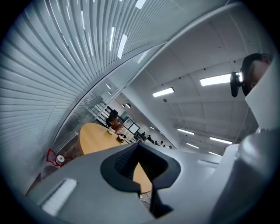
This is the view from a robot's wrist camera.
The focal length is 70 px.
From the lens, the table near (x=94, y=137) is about 0.48 m away.
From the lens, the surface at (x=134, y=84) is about 3.92 m away.
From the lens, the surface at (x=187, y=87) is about 2.48 m away.
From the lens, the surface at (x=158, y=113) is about 4.88 m away.
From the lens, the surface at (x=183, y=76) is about 2.27 m away.
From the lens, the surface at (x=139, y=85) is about 3.98 m away.
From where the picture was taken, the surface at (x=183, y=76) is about 2.24 m away.
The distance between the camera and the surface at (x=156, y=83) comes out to 3.40 m.
